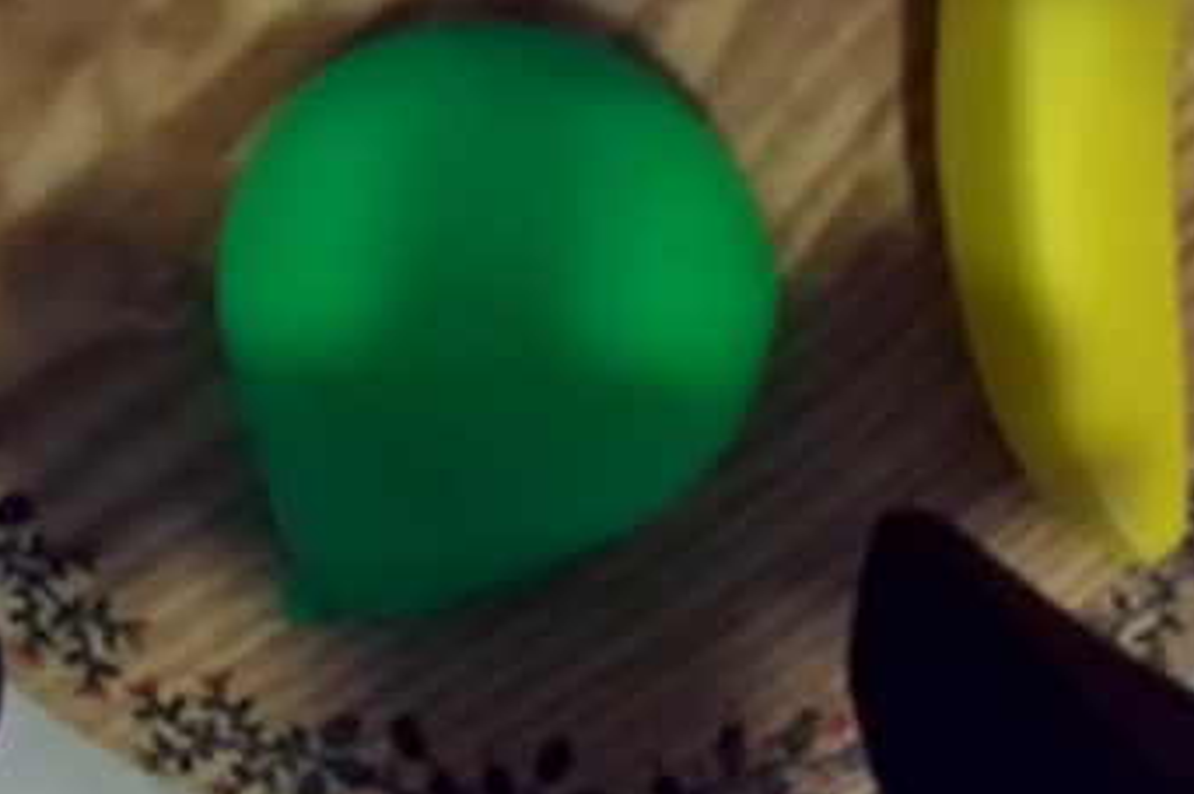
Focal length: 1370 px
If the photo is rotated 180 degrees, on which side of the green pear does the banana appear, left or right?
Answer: left
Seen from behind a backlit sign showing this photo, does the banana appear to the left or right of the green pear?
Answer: left
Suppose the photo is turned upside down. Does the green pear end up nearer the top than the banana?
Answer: yes
